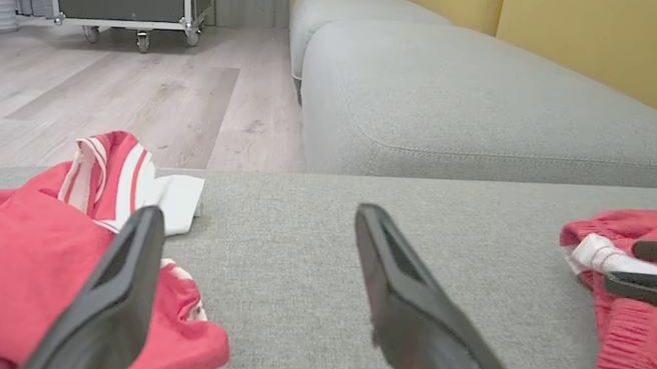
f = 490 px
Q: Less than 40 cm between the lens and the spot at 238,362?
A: yep
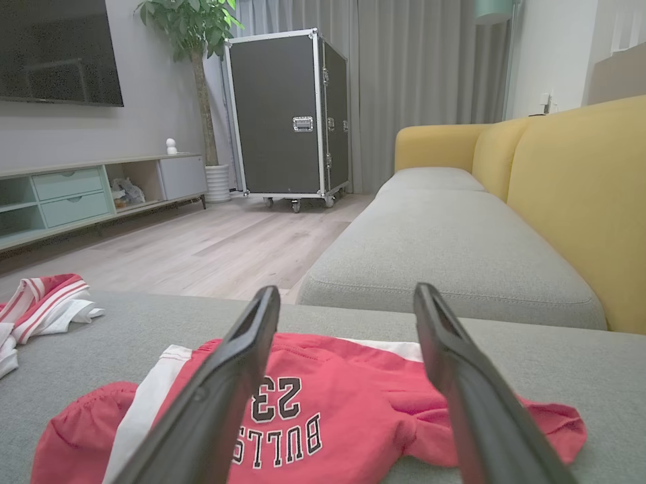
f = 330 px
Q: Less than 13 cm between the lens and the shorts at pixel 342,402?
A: nope
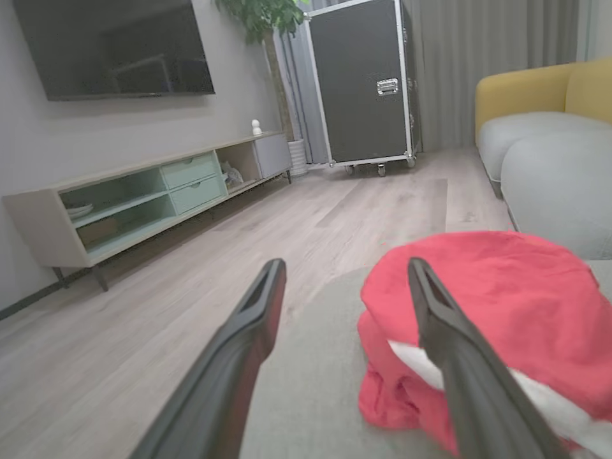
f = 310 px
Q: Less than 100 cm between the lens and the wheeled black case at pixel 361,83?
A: nope
